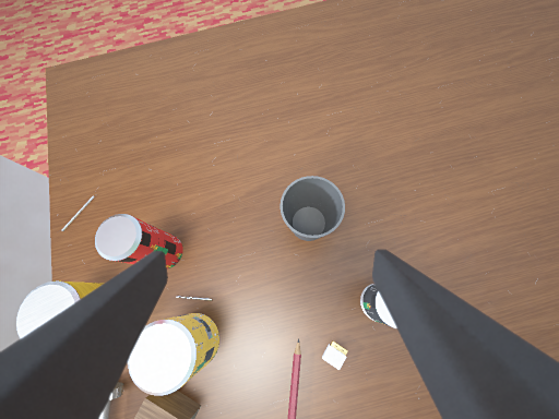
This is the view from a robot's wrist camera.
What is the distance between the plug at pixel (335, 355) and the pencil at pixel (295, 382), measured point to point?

6.4 centimeters.

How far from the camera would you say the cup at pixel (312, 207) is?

45.3 centimeters.

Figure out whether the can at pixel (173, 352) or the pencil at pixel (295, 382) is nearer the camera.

The can.

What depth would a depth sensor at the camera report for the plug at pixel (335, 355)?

38.7 centimeters.

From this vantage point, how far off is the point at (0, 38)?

143.0 centimeters.

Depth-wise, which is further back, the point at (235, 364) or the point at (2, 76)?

The point at (2, 76).

